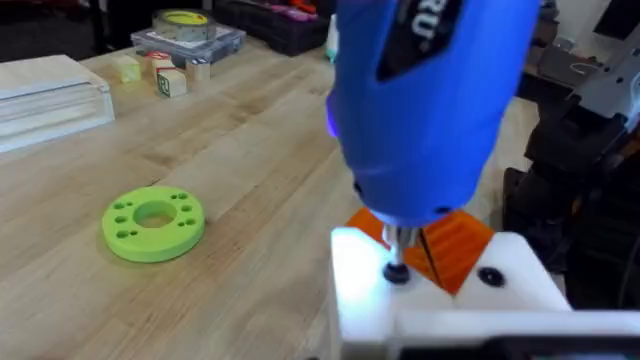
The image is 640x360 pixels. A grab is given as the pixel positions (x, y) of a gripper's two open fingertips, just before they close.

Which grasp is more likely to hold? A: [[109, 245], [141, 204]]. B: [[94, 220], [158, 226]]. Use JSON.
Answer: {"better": "B", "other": "too_narrow"}

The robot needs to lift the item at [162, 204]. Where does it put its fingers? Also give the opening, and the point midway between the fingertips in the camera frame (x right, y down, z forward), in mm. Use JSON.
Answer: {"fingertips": [[96, 225], [153, 227]], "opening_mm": 49, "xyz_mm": [-181, 41, 344]}

